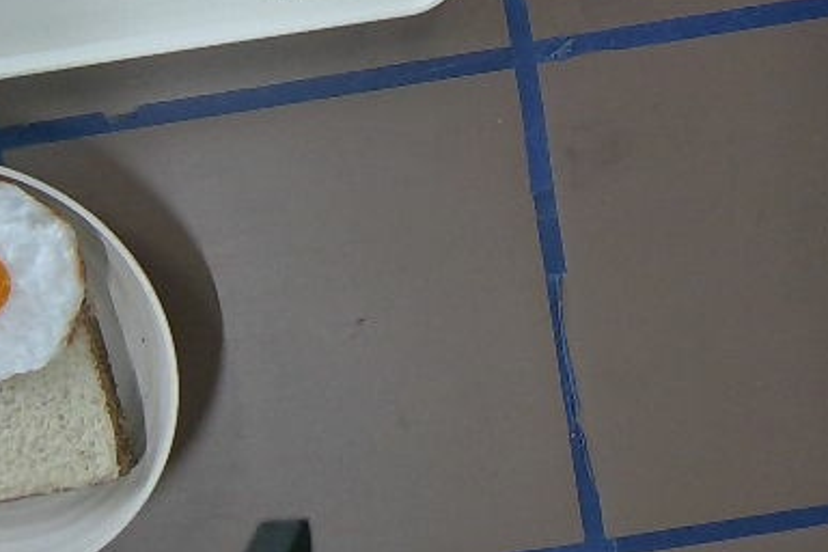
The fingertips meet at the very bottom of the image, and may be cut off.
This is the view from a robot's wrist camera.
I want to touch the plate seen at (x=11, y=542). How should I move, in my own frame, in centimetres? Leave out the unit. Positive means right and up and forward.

[-25.6, -13.9, +29.0]

